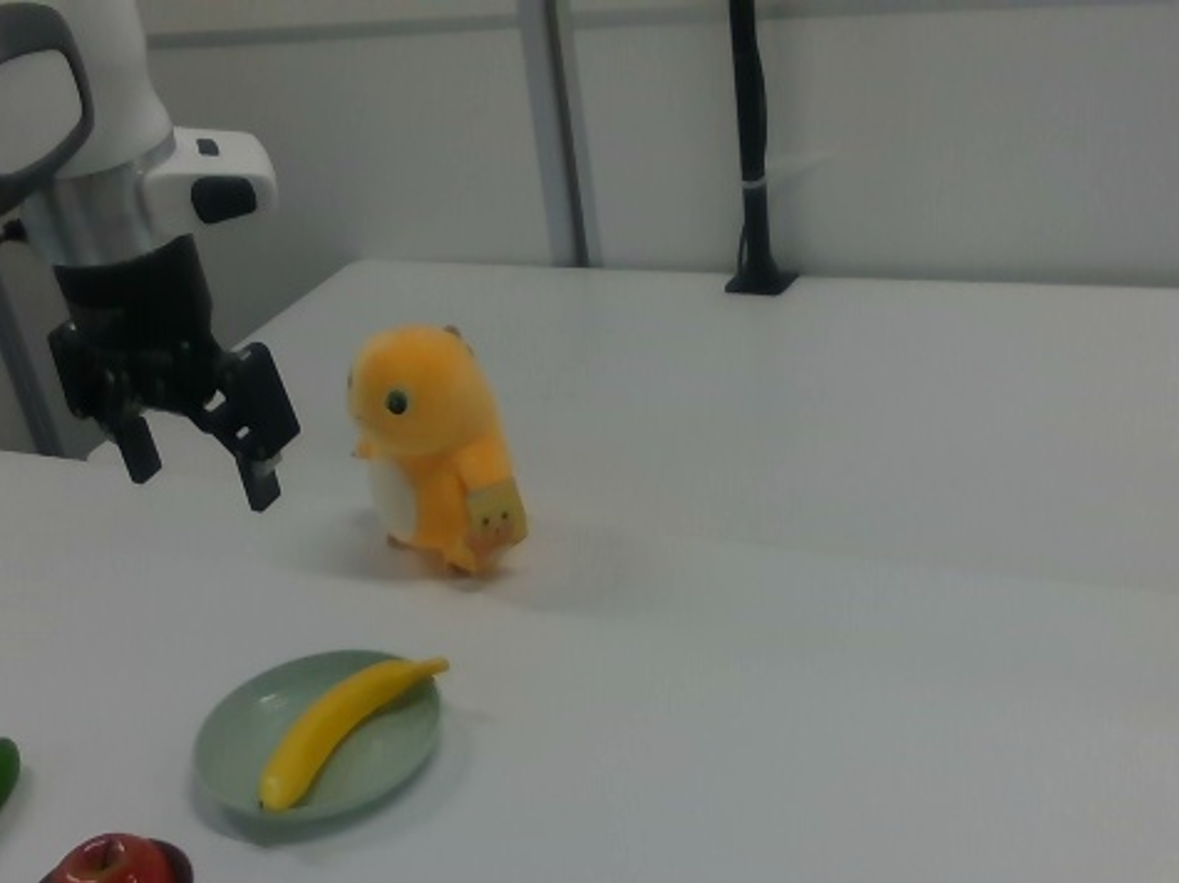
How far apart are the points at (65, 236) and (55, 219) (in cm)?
1.0
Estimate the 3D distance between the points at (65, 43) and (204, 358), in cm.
18.8
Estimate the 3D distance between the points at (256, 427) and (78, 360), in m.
0.126
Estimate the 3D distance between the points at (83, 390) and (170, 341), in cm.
10.6
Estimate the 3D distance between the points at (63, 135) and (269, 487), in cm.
24.3
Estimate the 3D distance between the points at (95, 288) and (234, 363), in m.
0.080
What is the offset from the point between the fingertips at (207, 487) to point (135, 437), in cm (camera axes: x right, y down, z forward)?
-4.3, -3.0, 0.0
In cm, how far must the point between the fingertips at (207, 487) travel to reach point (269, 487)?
5.8
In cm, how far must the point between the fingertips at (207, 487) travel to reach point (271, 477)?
5.9
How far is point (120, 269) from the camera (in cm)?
79.5
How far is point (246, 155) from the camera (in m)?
0.785
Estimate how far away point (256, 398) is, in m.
0.821
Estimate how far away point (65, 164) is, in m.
0.731
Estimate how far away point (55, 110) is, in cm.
67.9
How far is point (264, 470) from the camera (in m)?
0.862
